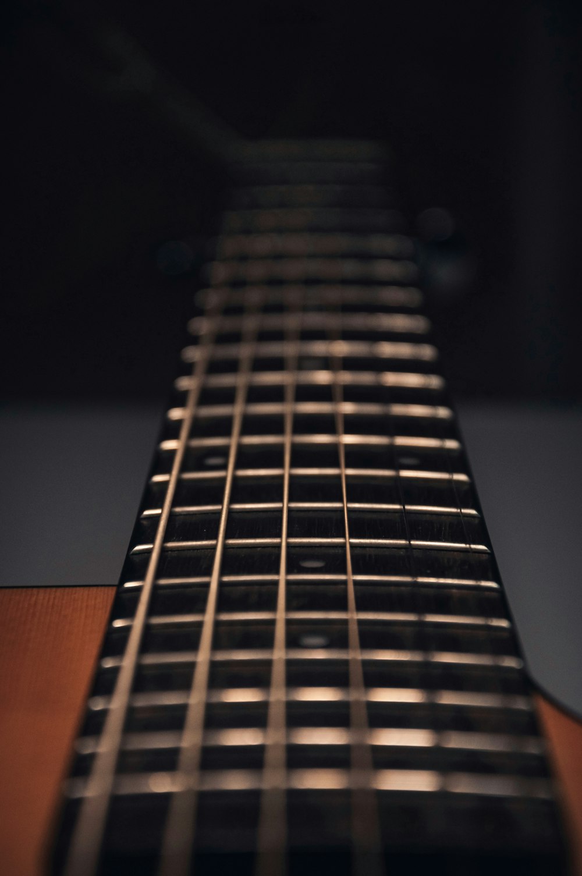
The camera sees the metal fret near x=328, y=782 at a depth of 14.1 centimeters.
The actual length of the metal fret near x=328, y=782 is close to 5.5 centimeters.
